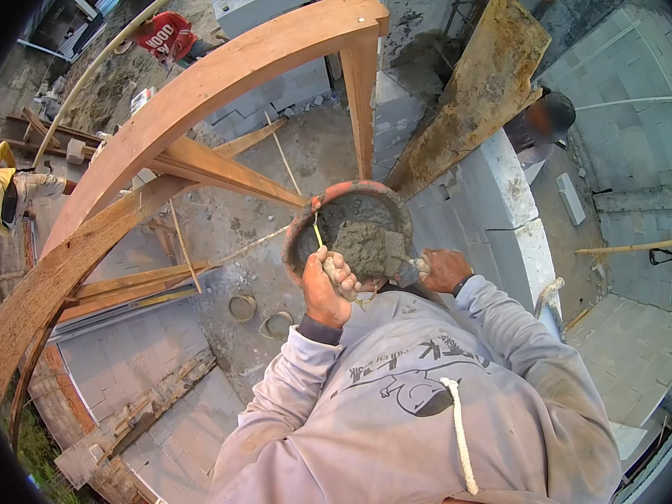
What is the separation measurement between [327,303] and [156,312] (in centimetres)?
231.9

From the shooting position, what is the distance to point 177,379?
183.5cm

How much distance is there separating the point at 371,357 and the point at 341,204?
40.6 centimetres

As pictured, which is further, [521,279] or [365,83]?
[521,279]

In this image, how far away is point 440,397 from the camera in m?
0.201

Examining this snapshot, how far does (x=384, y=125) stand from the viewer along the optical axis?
71.1 centimetres

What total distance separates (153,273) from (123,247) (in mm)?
591

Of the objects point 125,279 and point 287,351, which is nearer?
point 287,351

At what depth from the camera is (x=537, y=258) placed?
21.02 inches

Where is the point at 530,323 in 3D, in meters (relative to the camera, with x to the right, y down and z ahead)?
(0.289, 0.109, 0.297)

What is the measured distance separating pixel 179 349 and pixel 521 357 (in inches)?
104.65

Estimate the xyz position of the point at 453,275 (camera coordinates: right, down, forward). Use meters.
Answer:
(0.216, 0.044, 0.443)

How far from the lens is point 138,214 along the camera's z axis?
354 millimetres

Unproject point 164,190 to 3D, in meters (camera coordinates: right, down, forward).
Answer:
(-0.353, -0.125, 0.437)

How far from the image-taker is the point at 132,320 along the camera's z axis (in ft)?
5.333

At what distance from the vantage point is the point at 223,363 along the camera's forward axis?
8.044 ft

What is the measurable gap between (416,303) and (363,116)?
1.559 feet

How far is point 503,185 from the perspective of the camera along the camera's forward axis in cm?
53.8

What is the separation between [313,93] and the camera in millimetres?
2074

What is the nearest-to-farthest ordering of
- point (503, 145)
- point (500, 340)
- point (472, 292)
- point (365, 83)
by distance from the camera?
point (500, 340), point (472, 292), point (365, 83), point (503, 145)

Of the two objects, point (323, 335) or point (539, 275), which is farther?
point (539, 275)

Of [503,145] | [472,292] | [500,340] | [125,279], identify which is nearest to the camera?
[500,340]

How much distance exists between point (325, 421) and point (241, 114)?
7.427ft
